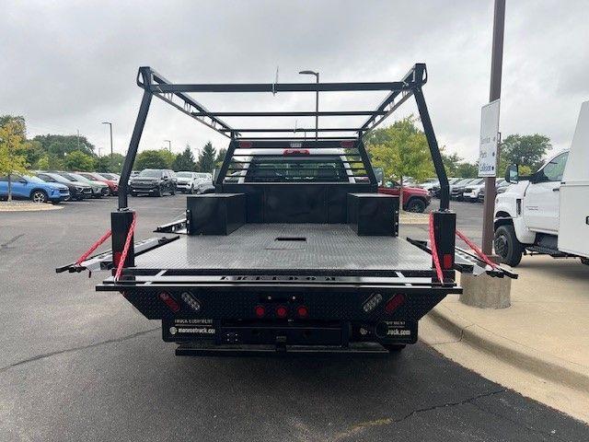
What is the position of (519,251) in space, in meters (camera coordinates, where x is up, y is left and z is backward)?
(-0.52, -3.81, -7.55)

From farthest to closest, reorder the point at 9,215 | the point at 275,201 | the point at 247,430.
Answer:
the point at 9,215 > the point at 275,201 > the point at 247,430

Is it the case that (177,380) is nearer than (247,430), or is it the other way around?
(247,430)

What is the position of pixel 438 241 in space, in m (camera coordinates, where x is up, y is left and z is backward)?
(-0.14, -0.98, -3.03)

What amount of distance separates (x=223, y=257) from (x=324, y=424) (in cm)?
138

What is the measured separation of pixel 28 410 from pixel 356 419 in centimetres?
230

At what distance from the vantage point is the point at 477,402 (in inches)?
129

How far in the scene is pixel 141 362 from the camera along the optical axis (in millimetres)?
3959

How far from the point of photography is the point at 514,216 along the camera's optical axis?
24.7ft

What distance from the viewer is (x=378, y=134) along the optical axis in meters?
69.4

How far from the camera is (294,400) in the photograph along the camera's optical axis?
330 cm

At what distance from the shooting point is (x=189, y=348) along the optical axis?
138 inches

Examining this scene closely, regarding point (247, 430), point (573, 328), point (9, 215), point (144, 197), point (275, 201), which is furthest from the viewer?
point (144, 197)

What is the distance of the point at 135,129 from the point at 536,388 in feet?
12.1

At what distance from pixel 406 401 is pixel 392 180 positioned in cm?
1763

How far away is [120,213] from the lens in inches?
120

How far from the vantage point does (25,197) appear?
72.3 ft

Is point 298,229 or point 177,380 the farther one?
point 298,229

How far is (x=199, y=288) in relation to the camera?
282cm

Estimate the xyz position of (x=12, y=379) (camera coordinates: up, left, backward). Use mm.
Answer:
(-1280, 2274, -3600)

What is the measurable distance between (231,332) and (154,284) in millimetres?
666

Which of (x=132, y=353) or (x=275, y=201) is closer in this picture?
(x=132, y=353)

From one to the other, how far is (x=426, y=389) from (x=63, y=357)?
3.18 metres
